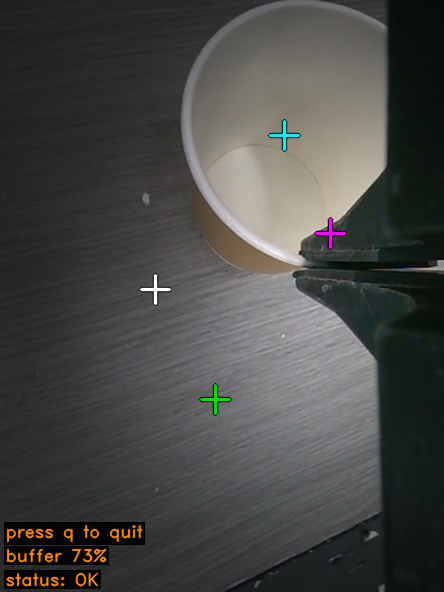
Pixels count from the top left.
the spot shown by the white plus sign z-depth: 23.6 centimetres
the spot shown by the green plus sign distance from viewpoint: 24.4 centimetres
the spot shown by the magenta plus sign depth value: 11.2 centimetres
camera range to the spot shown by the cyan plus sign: 21.6 centimetres
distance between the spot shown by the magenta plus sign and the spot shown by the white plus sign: 13.7 centimetres
